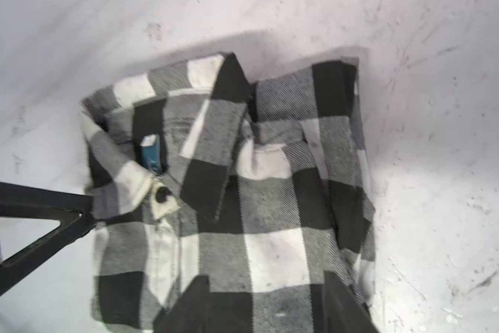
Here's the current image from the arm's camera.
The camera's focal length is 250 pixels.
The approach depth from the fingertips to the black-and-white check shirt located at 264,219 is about 0.059m.
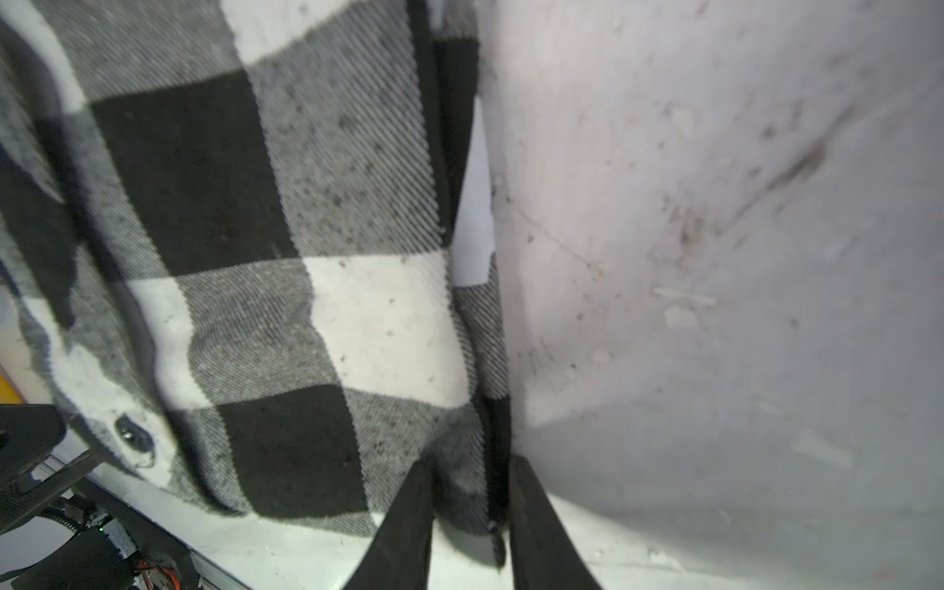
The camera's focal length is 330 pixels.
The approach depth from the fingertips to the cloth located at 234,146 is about 0.015m.
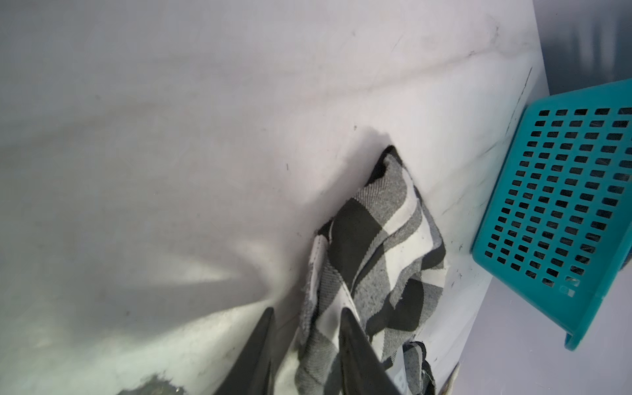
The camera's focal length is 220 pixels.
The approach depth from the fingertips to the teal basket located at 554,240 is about 0.114m.
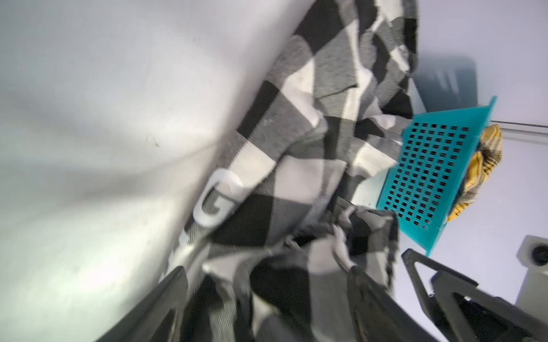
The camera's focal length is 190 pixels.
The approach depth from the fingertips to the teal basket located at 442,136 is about 0.239m.
